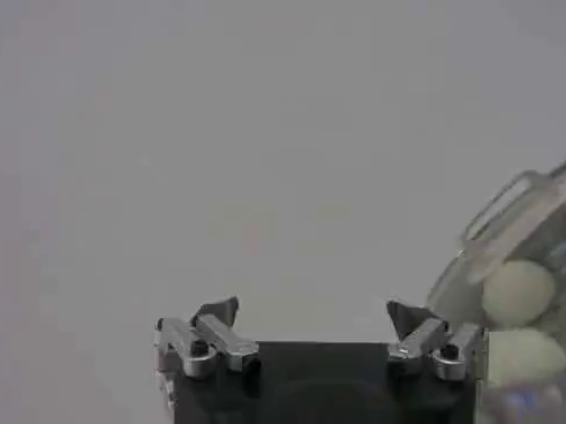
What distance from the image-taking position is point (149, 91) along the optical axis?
2.268 feet

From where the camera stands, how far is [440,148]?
620 mm

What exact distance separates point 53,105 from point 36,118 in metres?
0.039

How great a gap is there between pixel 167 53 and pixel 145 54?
0.133ft

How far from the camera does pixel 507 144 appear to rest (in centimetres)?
60.5

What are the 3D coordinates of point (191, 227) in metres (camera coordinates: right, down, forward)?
(-0.157, 0.027, 0.668)

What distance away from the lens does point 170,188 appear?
0.677 metres

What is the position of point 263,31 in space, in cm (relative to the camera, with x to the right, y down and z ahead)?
(-3.4, -31.9, 67.7)

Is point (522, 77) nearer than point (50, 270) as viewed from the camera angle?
Yes

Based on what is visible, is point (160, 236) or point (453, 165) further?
point (160, 236)

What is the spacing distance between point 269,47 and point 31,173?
48.3 centimetres

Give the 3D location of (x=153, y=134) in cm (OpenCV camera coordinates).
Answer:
(-22.9, -13.8, 68.6)

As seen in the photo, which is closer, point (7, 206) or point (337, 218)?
point (337, 218)

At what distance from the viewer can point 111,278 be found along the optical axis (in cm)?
68.0

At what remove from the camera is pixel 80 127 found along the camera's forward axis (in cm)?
69.9

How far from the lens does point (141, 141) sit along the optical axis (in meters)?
0.687

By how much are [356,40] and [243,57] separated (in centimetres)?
19.9

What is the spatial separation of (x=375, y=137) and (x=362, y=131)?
0.024 metres

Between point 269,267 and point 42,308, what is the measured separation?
16.38 inches

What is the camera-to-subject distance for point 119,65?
2.297 feet

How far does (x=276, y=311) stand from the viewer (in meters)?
0.652
